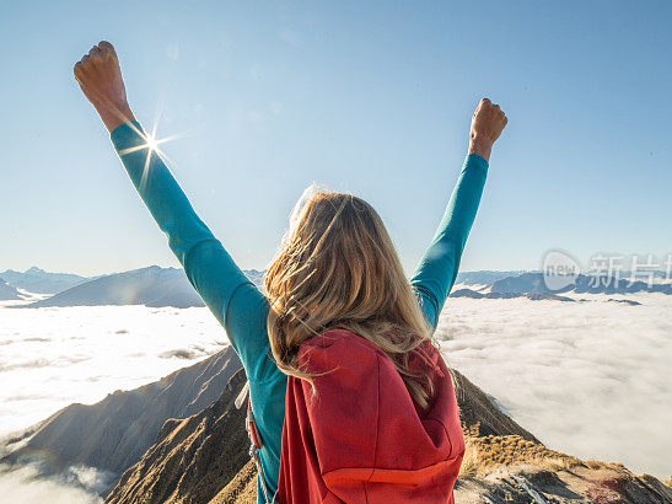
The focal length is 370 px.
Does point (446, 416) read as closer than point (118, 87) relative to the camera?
Yes

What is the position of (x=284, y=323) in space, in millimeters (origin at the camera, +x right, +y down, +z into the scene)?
(-211, 299, 1464)

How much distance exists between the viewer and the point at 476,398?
122 ft

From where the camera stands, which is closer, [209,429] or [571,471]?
[571,471]

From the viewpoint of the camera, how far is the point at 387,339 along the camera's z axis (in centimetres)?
142

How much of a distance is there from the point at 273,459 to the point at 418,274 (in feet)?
4.68

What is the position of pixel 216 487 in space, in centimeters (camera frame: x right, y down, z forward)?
(-1169, 2317, 3445)

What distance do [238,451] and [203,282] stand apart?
44.4m

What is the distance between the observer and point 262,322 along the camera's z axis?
63.4 inches

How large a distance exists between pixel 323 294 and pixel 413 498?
77 cm

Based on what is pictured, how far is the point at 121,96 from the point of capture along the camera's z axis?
2.19m

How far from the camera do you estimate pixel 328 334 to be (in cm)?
134

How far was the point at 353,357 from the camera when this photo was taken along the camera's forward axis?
47.7 inches

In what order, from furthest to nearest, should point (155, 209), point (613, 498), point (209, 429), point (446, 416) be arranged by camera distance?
1. point (209, 429)
2. point (613, 498)
3. point (155, 209)
4. point (446, 416)

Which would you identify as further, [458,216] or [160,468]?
[160,468]

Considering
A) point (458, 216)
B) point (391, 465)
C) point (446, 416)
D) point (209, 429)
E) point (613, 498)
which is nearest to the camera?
point (391, 465)

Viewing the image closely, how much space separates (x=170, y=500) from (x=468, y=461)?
40.4 metres

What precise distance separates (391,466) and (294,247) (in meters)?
1.03

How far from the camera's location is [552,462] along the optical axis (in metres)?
12.2

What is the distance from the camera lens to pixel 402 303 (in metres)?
1.59

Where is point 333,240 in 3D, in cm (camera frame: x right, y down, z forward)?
(-2, -4, 163)

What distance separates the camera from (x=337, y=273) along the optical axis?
1.57 metres

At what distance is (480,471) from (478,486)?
4.52ft
